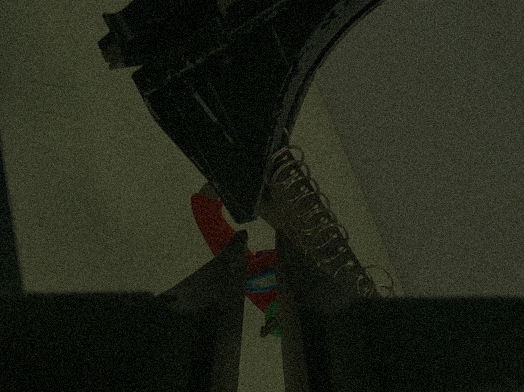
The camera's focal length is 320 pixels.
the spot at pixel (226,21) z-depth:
110 mm.
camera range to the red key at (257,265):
184 mm.
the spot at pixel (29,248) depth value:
314 mm.
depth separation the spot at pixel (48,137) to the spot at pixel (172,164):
97 mm.
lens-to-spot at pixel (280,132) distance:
143 mm.
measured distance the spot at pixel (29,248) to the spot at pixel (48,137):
133 mm.
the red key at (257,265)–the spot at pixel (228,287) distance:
99 mm.
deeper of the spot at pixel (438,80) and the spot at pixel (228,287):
The spot at pixel (438,80).
